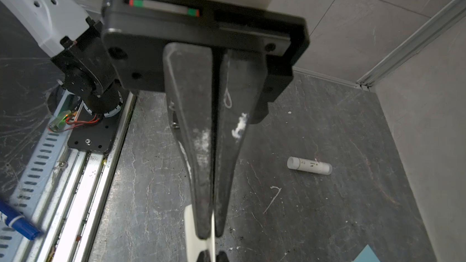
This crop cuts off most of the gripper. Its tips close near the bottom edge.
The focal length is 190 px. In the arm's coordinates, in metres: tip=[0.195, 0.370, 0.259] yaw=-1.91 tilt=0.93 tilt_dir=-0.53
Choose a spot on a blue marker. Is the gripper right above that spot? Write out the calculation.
Blue marker: pixel (1, 213)
Going straight down, the gripper lands at: (211, 259)
Error right in the image ≈ -0.247 m
Error up in the image ≈ 0.047 m
Image right, in the arm's axes = (cos(yaw), sin(yaw)) = (cos(-1.91), sin(-1.91)) = (-0.333, -0.943)
Image up, in the arm's axes = (-sin(yaw), cos(yaw)) = (0.943, -0.333)
Move = error right × image right + error up × image up = -0.247 × (-0.333, -0.943) + 0.047 × (0.943, -0.333) = (0.127, 0.217) m
Goal = tip + move = (0.195, 0.370) + (0.127, 0.217) = (0.322, 0.587) m
Length of the move = √(0.127² + 0.217²) = 0.251 m
Lined up (within 0.02 m)? 0.251 ≥ 0.02, so no
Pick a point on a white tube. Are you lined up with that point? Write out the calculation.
White tube: pixel (309, 165)
Going straight down, the gripper lands at: (211, 259)
Error right in the image ≈ 0.279 m
Error up in the image ≈ 0.151 m
Image right, in the arm's axes = (cos(yaw), sin(yaw)) = (cos(-1.91), sin(-1.91)) = (-0.333, -0.943)
Image up, in the arm's axes = (-sin(yaw), cos(yaw)) = (0.943, -0.333)
Move = error right × image right + error up × image up = 0.279 × (-0.333, -0.943) + 0.151 × (0.943, -0.333) = (0.049, -0.313) m
Goal = tip + move = (0.195, 0.370) + (0.049, -0.313) = (0.244, 0.057) m
Length of the move = √(0.049² + (-0.313)²) = 0.317 m
Lined up (within 0.02 m)? 0.317 ≥ 0.02, so no
